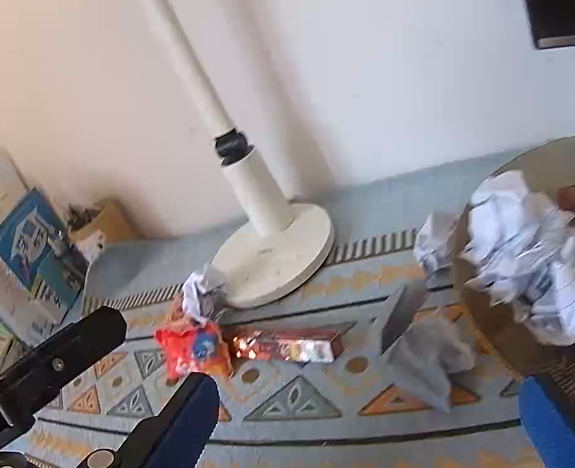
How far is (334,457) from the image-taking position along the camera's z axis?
23.7 centimetres

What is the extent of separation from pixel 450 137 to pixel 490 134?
48 millimetres

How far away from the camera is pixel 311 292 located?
38.0 centimetres

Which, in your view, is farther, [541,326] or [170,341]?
[170,341]

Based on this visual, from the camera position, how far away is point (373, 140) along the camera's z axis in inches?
17.49

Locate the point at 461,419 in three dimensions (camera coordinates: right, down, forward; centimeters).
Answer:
(10.9, 12.0, 21.4)

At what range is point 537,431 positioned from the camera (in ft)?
0.258

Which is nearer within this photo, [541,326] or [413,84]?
[541,326]

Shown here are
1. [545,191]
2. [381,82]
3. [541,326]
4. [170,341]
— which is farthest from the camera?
[381,82]

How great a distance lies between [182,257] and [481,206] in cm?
45.2

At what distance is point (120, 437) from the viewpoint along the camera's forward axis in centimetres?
34.6

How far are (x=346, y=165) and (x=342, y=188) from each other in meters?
0.034

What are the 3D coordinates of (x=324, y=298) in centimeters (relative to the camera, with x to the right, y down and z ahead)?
(3.4, 6.1, 36.6)

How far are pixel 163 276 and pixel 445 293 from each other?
0.401 meters

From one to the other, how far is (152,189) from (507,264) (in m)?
0.508

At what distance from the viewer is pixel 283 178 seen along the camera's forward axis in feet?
1.664

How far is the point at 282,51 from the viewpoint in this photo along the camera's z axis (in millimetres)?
402

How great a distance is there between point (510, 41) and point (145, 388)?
534mm

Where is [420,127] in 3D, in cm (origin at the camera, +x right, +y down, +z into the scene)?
(14.8, -12.4, 41.7)

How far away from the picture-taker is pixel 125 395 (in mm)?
392

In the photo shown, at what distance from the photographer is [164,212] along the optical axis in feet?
1.949

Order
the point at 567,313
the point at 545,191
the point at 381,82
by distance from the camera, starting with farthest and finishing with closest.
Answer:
the point at 381,82 → the point at 545,191 → the point at 567,313

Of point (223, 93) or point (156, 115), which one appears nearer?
point (223, 93)
